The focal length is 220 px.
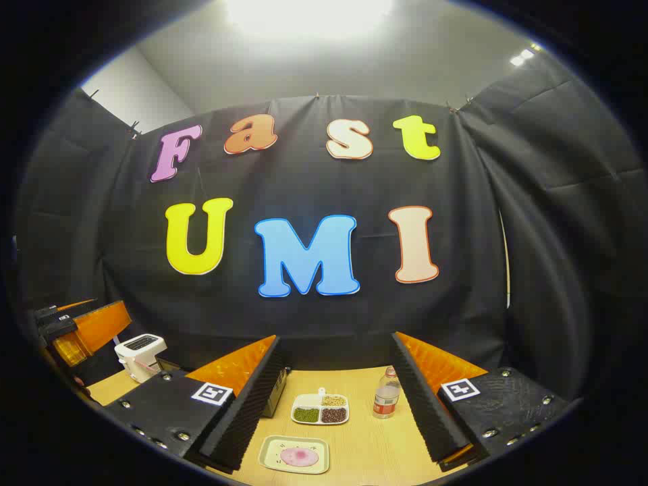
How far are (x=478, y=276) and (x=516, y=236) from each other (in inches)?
9.07

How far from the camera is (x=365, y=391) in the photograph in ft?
1.71

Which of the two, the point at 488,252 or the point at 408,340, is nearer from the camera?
the point at 408,340

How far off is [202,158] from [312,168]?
488 mm

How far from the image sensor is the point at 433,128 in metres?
0.78

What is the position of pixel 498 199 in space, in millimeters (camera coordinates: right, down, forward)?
(682, -201, 629)

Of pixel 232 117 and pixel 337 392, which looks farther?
pixel 232 117

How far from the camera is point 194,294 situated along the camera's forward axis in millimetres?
673

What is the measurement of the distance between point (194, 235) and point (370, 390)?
85.6 centimetres

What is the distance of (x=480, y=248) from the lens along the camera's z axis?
2.117 feet

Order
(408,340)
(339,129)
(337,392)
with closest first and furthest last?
(408,340) → (337,392) → (339,129)

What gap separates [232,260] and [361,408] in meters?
0.67

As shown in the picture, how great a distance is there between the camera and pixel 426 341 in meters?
0.65

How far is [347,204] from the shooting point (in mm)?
710

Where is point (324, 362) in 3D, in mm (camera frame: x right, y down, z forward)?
(-2, 489, 670)

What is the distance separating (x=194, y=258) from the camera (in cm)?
68.4

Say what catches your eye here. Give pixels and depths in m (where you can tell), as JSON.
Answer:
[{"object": "toaster", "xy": [138, 354]}, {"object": "clear bottle", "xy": [386, 393]}, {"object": "food tray", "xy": [293, 455]}, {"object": "divided dish", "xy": [321, 410], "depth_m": 0.422}, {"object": "oven", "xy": [277, 394]}]

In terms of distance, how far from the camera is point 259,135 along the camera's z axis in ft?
2.51
